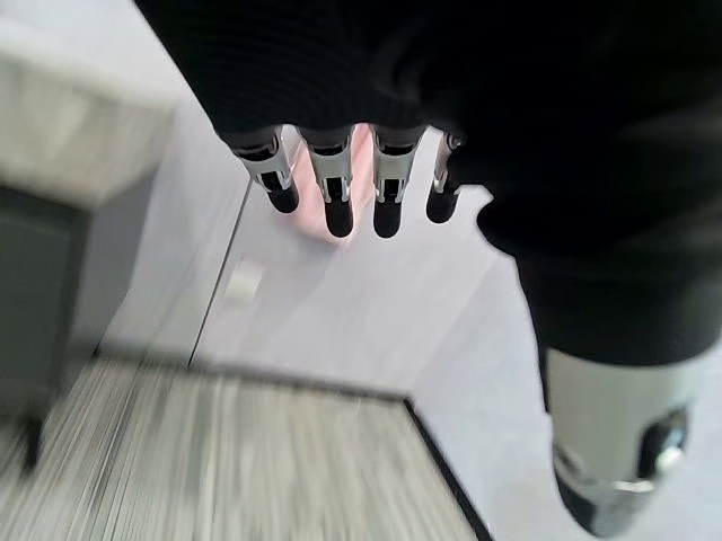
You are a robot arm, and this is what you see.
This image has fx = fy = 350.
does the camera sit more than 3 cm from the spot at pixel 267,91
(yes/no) Yes.
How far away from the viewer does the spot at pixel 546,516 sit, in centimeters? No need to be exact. 80 cm.
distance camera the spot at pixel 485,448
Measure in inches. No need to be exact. 38 in.
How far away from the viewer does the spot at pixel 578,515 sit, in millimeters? 82 mm.
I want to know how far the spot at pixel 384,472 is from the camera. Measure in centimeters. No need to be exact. 104 cm.
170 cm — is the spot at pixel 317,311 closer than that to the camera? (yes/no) Yes.
